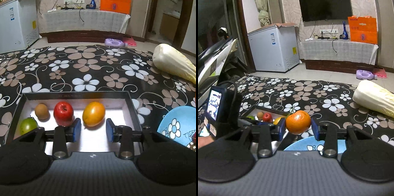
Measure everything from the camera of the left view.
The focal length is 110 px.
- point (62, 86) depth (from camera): 23 centimetres
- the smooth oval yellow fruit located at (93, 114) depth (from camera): 15 centimetres
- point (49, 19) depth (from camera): 120 centimetres
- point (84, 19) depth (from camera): 125 centimetres
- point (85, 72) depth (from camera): 27 centimetres
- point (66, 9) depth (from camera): 133 centimetres
